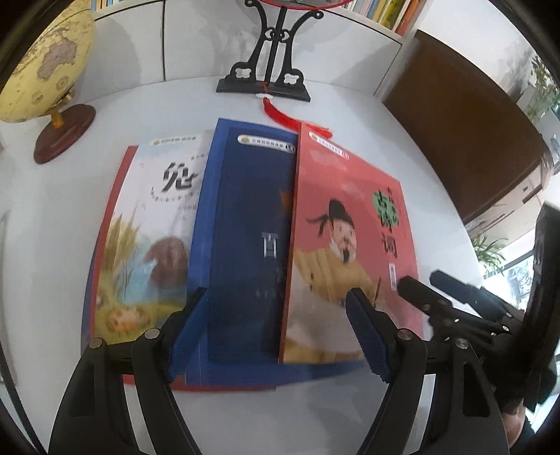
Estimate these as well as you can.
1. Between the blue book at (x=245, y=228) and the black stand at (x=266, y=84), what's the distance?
Just about 274 mm.
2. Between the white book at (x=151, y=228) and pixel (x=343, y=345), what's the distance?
Just about 161 mm.
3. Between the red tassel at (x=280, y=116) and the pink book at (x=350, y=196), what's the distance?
Just about 162 mm.
